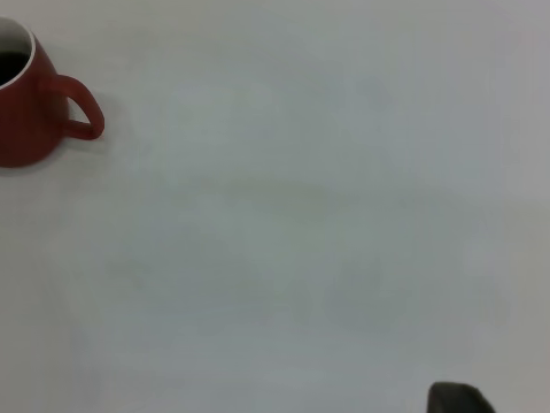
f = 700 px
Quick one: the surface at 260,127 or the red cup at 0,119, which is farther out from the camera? surface at 260,127
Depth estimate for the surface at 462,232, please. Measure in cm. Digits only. 55.6
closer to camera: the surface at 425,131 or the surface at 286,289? surface at 286,289
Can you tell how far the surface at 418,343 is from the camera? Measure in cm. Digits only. 50.5
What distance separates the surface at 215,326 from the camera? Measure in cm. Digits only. 50.4
